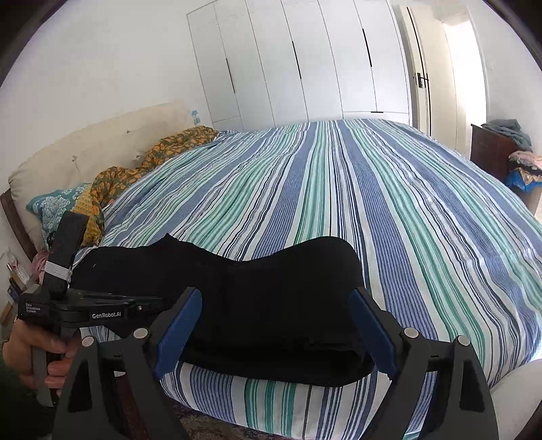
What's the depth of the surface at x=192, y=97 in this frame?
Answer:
189 cm
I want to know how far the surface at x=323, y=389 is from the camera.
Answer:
15 cm
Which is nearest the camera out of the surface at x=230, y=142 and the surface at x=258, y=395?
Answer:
The surface at x=258, y=395
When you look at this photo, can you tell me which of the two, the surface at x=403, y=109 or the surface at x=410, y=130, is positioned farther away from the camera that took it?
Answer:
The surface at x=403, y=109
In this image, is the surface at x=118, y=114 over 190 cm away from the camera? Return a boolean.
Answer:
False
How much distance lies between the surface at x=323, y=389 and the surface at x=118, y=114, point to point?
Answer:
170 cm
